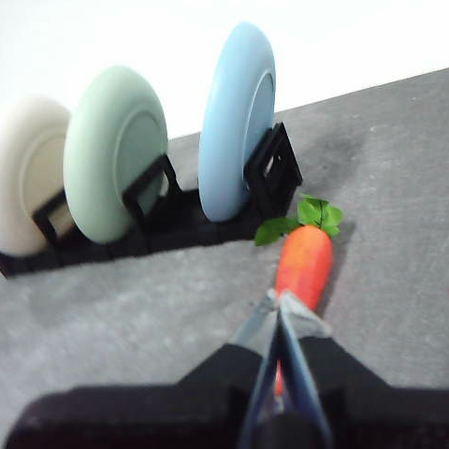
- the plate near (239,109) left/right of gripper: left
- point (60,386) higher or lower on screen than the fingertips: lower
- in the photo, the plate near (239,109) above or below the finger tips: above
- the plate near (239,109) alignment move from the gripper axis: left by 3.3 centimetres, then up by 3.3 centimetres
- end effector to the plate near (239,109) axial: 24.9 centimetres
